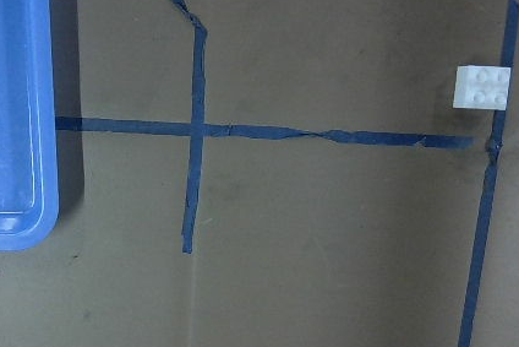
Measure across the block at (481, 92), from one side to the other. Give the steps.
Real size ≈ 3.1 cm
Edge pixels: (480, 108), (483, 66)
Apparent size = sqrt((483 - 480)^2 + (108 - 66)^2) = 42 px
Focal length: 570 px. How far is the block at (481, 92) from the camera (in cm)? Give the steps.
Depth = focal length * real size / apparent size = 570 * 3.1 / 42 = 42.1 cm
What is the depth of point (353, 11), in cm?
43.3
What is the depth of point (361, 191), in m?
0.46
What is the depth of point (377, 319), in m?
0.48
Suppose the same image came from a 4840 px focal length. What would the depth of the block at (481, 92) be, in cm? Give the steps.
Depth = focal length * real size / apparent size = 4840 * 3.1 / 42 = 357.2 cm
